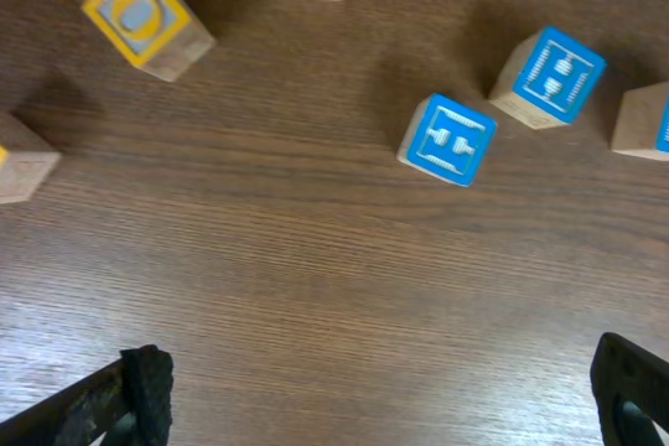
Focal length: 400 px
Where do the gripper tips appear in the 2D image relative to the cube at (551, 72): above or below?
In the 2D image, the gripper tips are below the cube at (551, 72).
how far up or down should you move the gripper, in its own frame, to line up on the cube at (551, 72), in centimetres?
The up/down offset of the cube at (551, 72) from the tool axis, in the gripper's frame, is 6 cm up.
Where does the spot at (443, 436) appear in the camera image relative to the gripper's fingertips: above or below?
The spot at (443, 436) appears below the gripper's fingertips in the camera image.
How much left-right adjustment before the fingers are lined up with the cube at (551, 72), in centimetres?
The lateral shift required before the jaws line up with the cube at (551, 72) is 8 cm to the right.
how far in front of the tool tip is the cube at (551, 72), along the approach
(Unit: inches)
In the gripper's forward direction, the gap from the tips to the cube at (551, 72) measures 4 in.
